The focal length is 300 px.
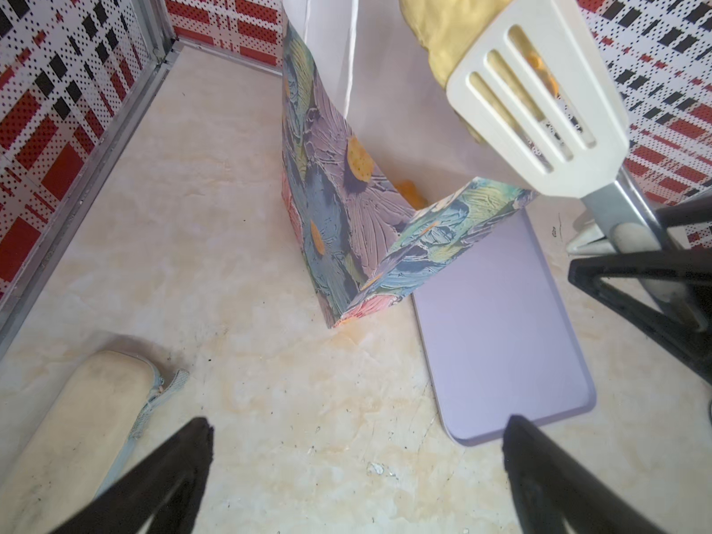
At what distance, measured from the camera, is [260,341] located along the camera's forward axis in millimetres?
379

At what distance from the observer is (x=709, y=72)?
494 mm

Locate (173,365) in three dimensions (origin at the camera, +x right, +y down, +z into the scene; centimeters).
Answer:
(-20.9, 10.6, 34.7)

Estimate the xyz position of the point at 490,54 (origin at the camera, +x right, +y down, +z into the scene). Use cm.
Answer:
(6.3, -9.4, 14.0)

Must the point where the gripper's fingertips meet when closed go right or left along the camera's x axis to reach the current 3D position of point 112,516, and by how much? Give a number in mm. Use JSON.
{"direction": "left", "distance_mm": 50}

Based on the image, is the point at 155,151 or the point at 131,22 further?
the point at 131,22

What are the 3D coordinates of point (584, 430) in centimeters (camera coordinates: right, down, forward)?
(33.6, 22.6, 44.3)

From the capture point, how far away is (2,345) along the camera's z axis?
0.320 metres

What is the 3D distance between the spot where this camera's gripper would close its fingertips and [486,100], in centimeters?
15.5

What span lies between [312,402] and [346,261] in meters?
0.193

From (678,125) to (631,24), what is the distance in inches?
10.10

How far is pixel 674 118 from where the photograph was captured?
56.9cm

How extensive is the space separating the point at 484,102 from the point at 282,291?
325mm

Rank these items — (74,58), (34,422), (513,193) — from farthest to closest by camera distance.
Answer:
(74,58) → (34,422) → (513,193)

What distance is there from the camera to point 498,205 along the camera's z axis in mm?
214

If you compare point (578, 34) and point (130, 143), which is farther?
point (130, 143)

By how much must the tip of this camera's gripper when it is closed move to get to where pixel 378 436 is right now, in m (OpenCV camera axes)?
(0.028, 0.146, 0.278)

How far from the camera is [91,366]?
291 mm

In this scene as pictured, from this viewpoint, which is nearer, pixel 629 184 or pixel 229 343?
pixel 629 184

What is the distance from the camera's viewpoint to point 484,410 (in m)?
0.415

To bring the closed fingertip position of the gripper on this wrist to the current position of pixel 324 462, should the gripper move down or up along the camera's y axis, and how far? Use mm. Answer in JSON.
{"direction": "down", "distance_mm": 162}

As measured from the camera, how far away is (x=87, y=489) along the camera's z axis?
26.5 cm

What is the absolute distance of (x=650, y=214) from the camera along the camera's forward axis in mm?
148

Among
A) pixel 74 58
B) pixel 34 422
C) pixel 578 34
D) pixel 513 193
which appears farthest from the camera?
pixel 74 58

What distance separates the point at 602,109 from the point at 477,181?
6.8 centimetres

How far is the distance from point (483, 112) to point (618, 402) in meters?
0.550

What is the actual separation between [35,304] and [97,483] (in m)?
0.201
